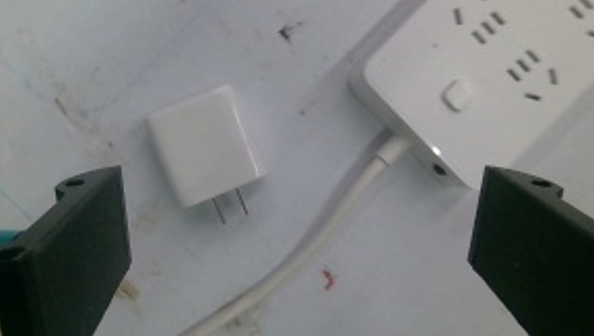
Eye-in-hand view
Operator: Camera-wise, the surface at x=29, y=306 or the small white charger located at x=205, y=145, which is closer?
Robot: surface at x=29, y=306
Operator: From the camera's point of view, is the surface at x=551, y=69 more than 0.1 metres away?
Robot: Yes.
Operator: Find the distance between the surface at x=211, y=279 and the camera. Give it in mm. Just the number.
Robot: 244
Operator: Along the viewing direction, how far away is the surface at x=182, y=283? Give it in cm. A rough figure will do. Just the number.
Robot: 24
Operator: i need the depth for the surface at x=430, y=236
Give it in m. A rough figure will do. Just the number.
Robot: 0.26
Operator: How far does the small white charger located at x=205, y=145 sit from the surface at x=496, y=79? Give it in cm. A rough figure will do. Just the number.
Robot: 14
